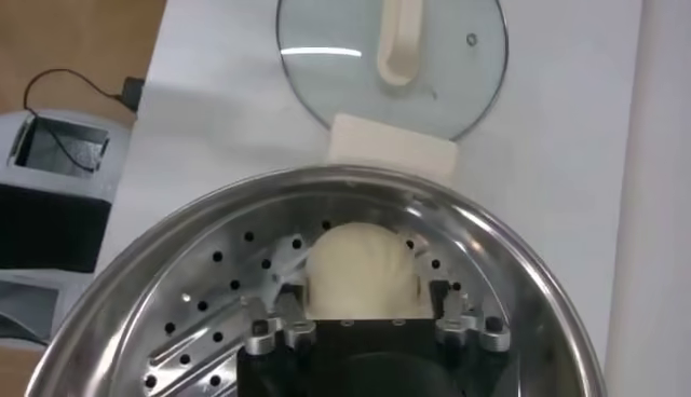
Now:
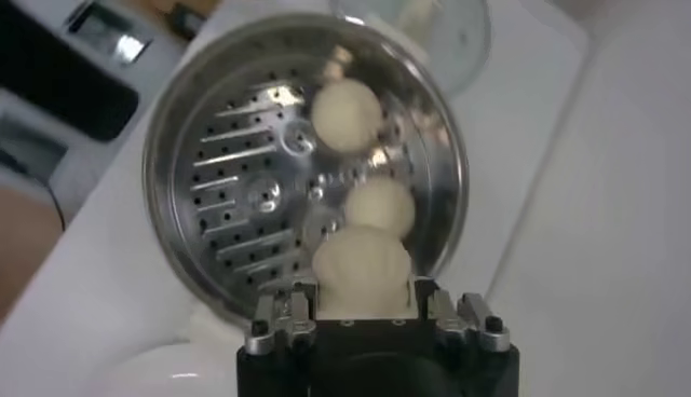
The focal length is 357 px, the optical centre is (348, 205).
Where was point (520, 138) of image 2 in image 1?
[586, 150]
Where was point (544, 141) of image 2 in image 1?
[619, 142]
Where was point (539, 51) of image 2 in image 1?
[575, 19]
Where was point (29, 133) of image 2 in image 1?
[13, 286]
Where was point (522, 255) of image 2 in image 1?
[638, 313]
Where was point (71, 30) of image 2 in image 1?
[19, 163]
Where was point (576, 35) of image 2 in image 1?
out of view
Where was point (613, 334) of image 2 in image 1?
out of view
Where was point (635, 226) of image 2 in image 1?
out of view
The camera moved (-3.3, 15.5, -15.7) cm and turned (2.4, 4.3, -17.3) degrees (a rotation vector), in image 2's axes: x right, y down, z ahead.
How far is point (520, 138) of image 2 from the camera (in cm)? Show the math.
In image 1: (586, 150)
Lens distortion: small
Corrected for the turn = (586, 150) rotated by (-2.4, -4.3, 17.3) degrees = (552, 233)
Disparity in y = 233 − 138 = 95 px
Pixels from centre = 233 − 205 = 28 px
Depth = (focal length × move down − pixels from centre × move ahead) / disparity = (357 × 15.5 − 28 × (-15.7)) / 95 = (5533.5 − (-439.6)) / 95 = 5973.1 / 95 = 62.9 cm
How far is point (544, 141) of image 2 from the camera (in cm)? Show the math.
In image 1: (619, 142)
Lens distortion: small
Corrected for the turn = (619, 142) rotated by (-2.4, -4.3, 17.3) degrees = (583, 235)
Disparity in y = 235 − 141 = 94 px
Pixels from centre = 235 − 205 = 30 px
Depth = (focal length × move down − pixels from centre × move ahead) / disparity = (357 × 15.5 − 30 × (-15.7)) / 94 = (5533.5 − (-471)) / 94 = 6004.5 / 94 = 63.9 cm
